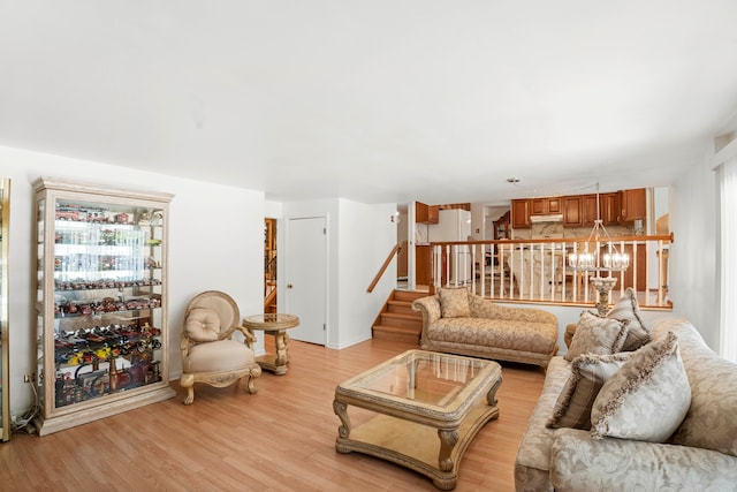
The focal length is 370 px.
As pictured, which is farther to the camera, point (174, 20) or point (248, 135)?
point (248, 135)

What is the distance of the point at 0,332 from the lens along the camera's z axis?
2701 mm

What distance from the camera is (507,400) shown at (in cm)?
349

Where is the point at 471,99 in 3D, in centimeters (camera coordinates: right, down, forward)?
(58, -82, 206)

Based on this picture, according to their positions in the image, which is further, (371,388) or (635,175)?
(635,175)

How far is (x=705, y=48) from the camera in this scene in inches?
61.7

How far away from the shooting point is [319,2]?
127 cm

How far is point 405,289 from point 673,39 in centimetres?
552

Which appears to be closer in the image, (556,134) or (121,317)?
(556,134)

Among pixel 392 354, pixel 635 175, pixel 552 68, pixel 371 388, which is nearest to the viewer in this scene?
pixel 552 68

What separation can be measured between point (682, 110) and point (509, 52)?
1.47 m

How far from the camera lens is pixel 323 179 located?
4.16 metres

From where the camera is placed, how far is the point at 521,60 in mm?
1648

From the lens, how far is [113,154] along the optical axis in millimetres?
3178

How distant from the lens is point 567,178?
4.22 m

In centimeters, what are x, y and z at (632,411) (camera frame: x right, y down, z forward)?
(104, 66, 145)

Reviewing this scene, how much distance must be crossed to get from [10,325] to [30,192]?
1.09 m

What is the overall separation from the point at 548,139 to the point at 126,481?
144 inches

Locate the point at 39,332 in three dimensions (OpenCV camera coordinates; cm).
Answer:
(-269, 71, 299)

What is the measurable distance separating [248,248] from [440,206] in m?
5.18

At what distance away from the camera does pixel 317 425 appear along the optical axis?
2.94m

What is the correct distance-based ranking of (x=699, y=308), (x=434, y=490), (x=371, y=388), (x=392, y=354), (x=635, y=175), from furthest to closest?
1. (x=392, y=354)
2. (x=635, y=175)
3. (x=699, y=308)
4. (x=371, y=388)
5. (x=434, y=490)

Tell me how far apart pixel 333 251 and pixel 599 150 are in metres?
3.54
